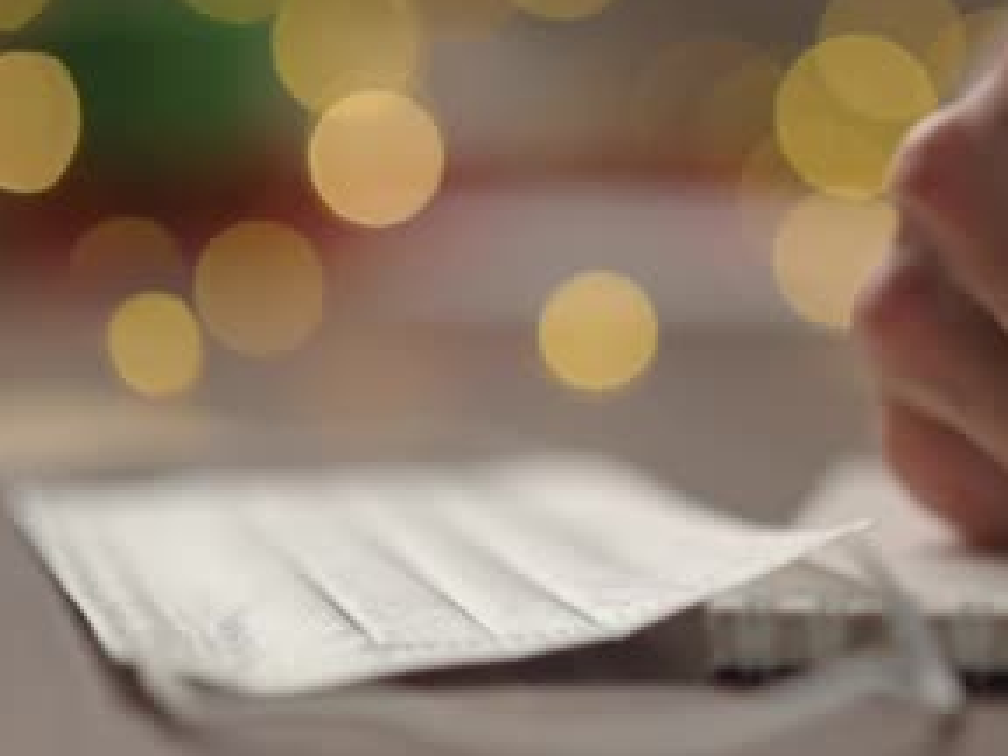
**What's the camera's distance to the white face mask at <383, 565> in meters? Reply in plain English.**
The white face mask at <383, 565> sits about 0.624 m away.

